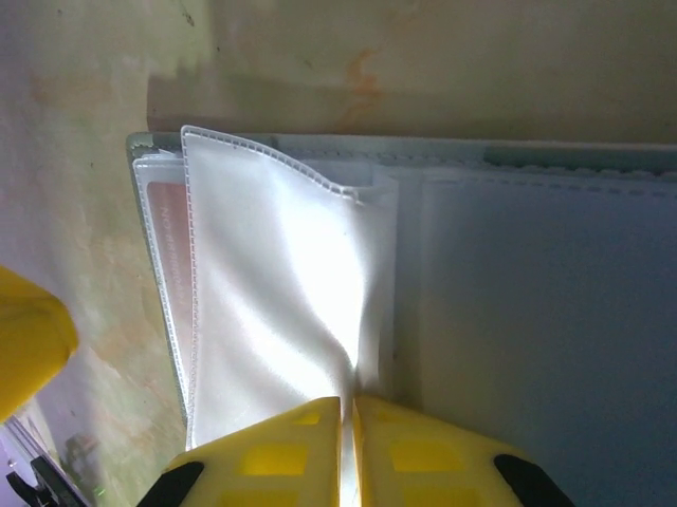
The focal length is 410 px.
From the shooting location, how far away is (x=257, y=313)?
0.334 ft

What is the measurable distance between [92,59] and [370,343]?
121mm

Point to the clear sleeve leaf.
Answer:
(275, 275)

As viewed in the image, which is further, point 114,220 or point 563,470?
point 114,220

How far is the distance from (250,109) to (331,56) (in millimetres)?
25

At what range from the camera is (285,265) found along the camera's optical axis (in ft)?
0.295

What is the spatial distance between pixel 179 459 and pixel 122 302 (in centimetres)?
12.3

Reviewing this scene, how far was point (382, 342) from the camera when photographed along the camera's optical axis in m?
0.082

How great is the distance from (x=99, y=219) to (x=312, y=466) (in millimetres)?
137

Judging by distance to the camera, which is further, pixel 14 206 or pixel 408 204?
pixel 14 206

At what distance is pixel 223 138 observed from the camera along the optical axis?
90 millimetres

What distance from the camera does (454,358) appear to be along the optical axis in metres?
0.075

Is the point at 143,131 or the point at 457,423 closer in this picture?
the point at 457,423

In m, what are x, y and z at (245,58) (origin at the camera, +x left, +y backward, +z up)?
(0.020, -0.087, 0.042)

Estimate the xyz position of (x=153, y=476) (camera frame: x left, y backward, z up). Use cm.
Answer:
(10.1, -21.8, -12.0)

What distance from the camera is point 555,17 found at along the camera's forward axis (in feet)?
0.174

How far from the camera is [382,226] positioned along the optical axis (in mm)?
73

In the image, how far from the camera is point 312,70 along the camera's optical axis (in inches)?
3.07
